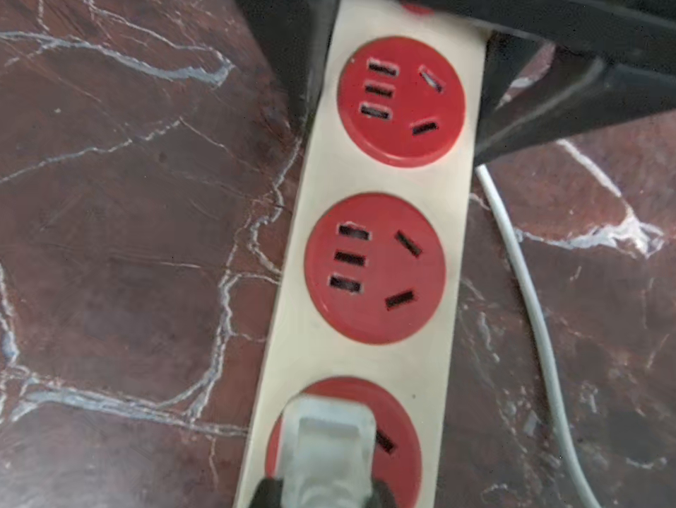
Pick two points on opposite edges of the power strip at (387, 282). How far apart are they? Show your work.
True span ≈ 4.5 cm
Edge pixels: (284, 262), (456, 296)
Span in pixels = √((456 - 284)² + (296 - 262)²) = 175 px
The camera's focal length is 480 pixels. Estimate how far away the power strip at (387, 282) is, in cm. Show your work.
Depth = focal length · true span / span in pixels = 480 · 4.5 / 175 = 12.3 cm
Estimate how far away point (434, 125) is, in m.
0.13
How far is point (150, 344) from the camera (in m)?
0.14
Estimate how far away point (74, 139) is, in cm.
15.0
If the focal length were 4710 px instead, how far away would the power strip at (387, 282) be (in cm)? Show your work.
Depth = focal length · true span / span in pixels = 4710 · 4.5 / 175 = 121.1 cm
